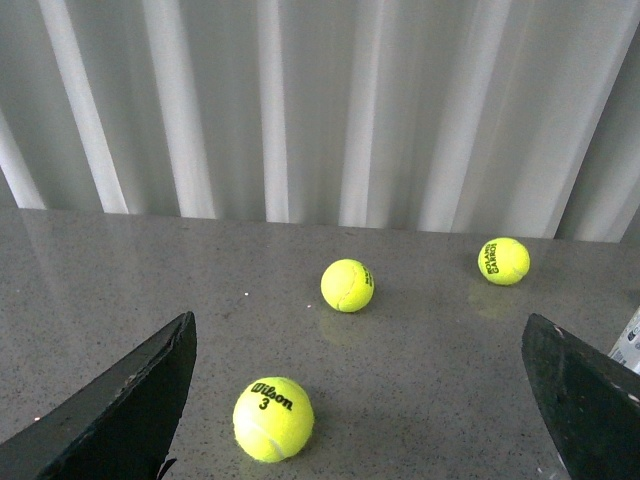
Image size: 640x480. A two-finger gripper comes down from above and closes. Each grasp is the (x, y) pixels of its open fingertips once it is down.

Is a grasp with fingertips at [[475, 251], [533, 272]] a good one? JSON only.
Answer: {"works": true}

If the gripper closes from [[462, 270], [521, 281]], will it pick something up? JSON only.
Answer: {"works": false, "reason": "misses"}

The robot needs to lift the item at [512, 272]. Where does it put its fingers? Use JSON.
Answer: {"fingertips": [[472, 256], [536, 270]]}

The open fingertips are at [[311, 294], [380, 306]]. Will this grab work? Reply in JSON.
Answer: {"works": false, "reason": "slips"}

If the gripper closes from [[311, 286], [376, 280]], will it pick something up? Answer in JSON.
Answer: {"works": true}

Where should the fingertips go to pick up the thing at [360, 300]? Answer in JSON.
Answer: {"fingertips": [[314, 283], [379, 293]]}

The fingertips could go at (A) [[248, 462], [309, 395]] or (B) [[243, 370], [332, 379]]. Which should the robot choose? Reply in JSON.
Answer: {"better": "A", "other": "misses"}

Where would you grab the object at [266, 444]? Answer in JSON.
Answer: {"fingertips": [[221, 424], [325, 418]]}

